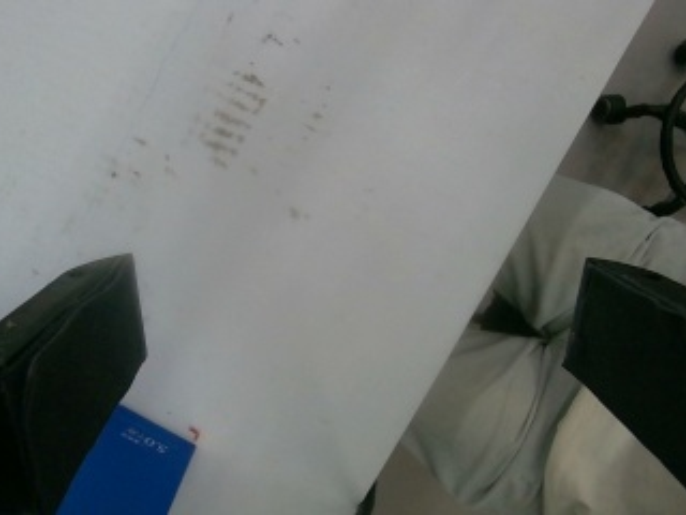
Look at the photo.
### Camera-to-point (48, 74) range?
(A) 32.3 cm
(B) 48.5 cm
A

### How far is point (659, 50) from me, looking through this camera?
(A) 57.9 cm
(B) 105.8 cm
B

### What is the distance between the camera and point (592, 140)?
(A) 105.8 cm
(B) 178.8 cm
A

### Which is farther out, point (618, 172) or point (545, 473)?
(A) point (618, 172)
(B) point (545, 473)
A

